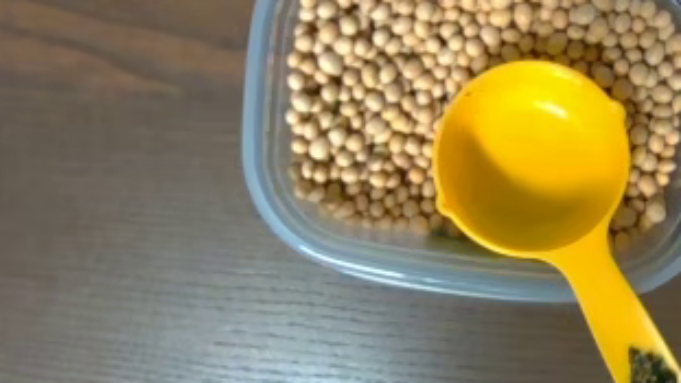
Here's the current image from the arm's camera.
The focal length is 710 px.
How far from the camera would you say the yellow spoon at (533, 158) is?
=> Around 238 mm
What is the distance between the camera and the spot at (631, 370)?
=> Around 217 mm
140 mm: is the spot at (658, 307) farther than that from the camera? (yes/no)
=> Yes
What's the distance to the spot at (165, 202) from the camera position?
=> Around 330 mm
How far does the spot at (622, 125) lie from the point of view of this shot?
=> Around 225 mm
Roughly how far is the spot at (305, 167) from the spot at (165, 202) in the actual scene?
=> Around 99 mm
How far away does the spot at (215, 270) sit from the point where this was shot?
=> Around 329 mm
